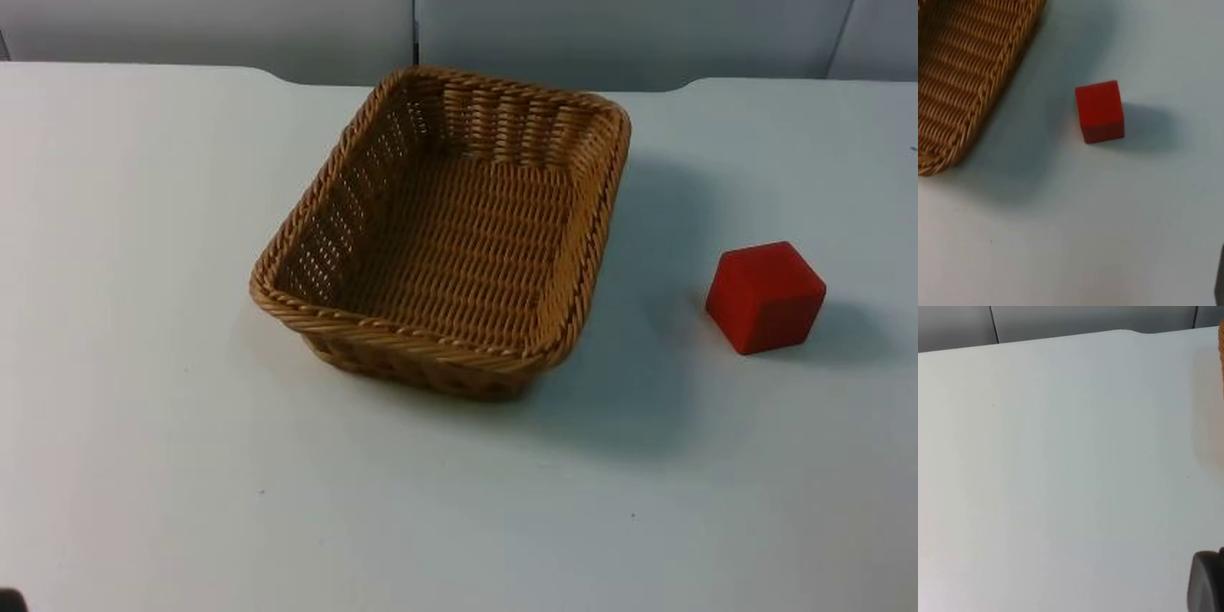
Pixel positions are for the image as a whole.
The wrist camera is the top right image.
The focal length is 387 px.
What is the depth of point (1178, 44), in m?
0.497
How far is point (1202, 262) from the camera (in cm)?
40.9
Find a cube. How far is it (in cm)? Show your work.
Location: (1100, 111)
Edge pixels: (1095, 83), (1105, 141)
Span in pixels = √((1105 - 1095)² + (141 - 83)²) = 59 px
True span ≈ 6.9 cm
Distance = focal length × true span / span in pixels = 387 × 6.9 / 59 = 45.3 cm
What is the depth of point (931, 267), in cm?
42.9
